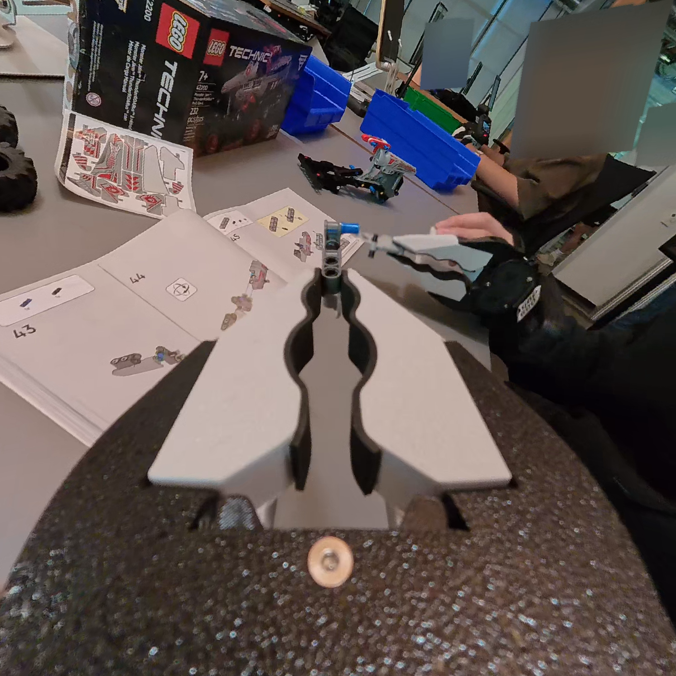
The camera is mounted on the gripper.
pixel (105, 438) depth (from camera) - 7.2 cm.
pixel (234, 49) depth - 34.5 cm.
nearer item, pixel (650, 384) vs pixel (451, 351) - Pixel (451, 351).
camera range to pixel (567, 437) - 34.0 cm.
distance camera to pixel (185, 258) - 27.1 cm.
viewer distance to pixel (470, 388) - 8.4 cm.
measured distance pixel (185, 258) to pixel (470, 388) - 24.8 cm.
